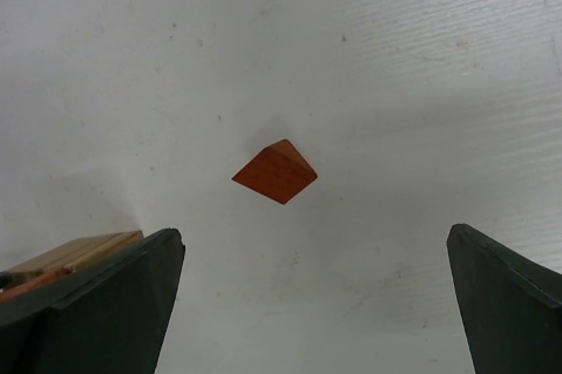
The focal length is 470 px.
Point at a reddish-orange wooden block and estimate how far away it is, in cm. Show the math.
Location: (277, 172)
Endpoints: (256, 191), (300, 155)
Size in the image = √((300 - 256)² + (191 - 155)²) = 57 px
Physical size ≈ 3.2 cm
Distance from the camera = focal length · physical size / size in the image = 470 · 3.2 / 57 = 26.4 cm
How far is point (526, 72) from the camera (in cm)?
22.6
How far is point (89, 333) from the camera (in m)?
0.092
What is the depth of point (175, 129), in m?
0.284
